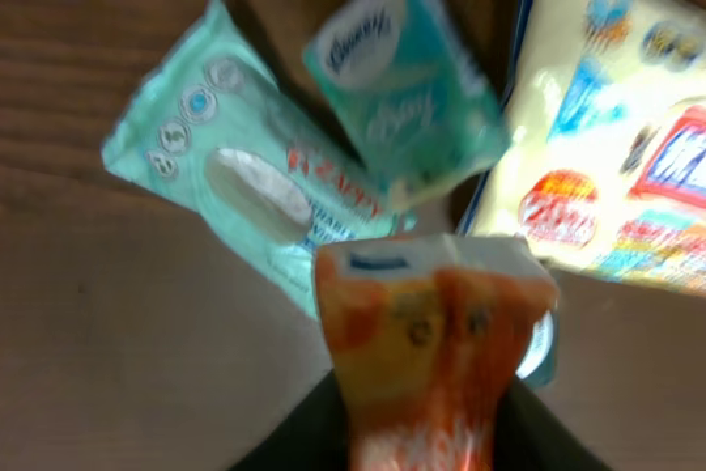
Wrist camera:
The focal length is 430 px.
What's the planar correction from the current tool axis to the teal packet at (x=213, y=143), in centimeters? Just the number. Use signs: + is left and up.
(+7.4, +3.4)
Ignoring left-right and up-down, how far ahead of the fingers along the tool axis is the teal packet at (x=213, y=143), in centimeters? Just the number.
8.4
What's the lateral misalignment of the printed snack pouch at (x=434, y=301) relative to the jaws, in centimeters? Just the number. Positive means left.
-0.4
